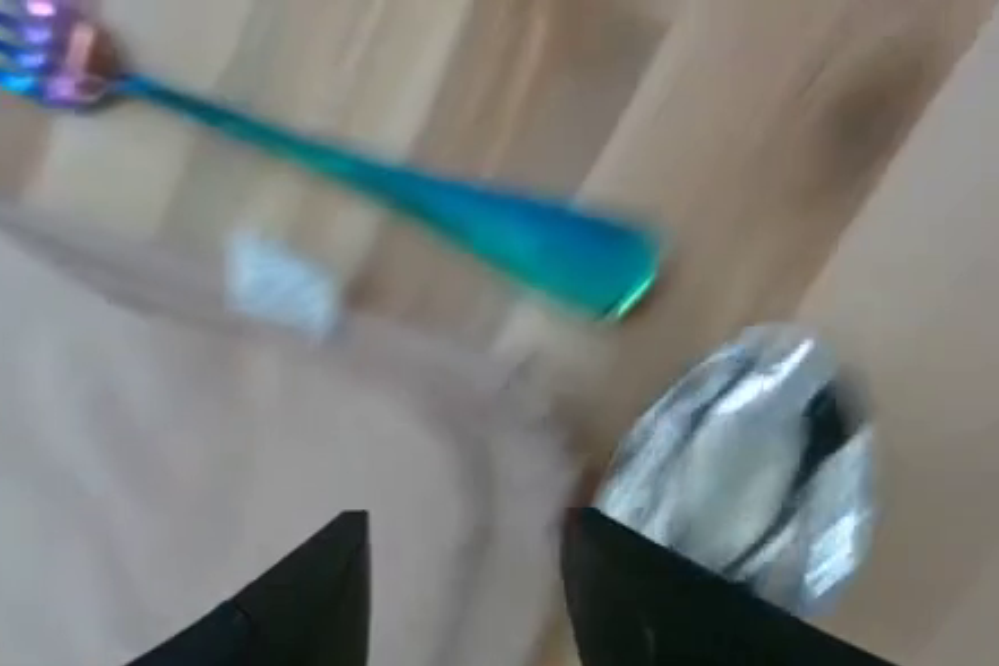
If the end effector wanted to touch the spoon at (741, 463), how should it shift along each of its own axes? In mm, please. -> 45 millimetres to the right; 6 millimetres up; 15 millimetres forward
